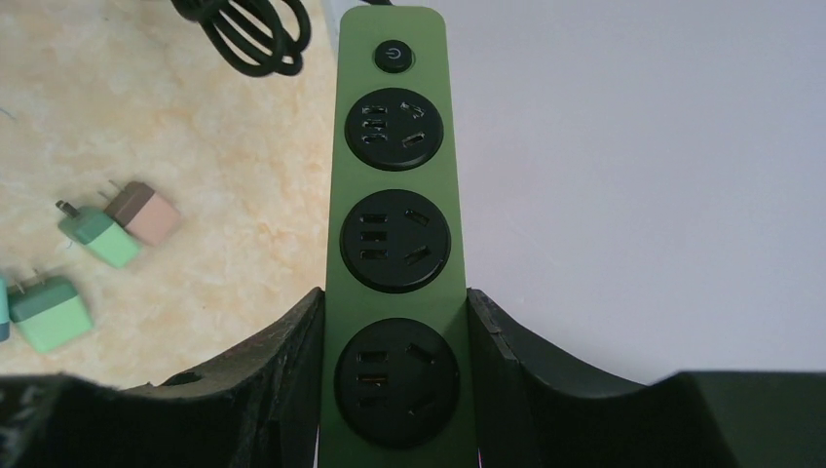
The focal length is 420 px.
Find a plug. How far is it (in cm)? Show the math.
Location: (87, 226)
Opposite edges: (56, 204), (134, 258)
Size in pixels = √((134 − 56)² + (258 − 204)²) = 95 px
True size ≈ 7.2 cm
Depth = focal length × true size / size in pixels = 420 × 7.2 / 95 = 31.8 cm
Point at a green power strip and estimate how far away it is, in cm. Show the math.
Location: (394, 249)
Opposite edges: (329, 236), (461, 236)
Size in pixels = 461 − 329 = 132 px
True size ≈ 4.1 cm
Depth = focal length × true size / size in pixels = 420 × 4.1 / 132 = 13.0 cm
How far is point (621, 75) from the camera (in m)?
0.377
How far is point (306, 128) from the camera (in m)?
0.520
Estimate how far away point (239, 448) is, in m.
0.061
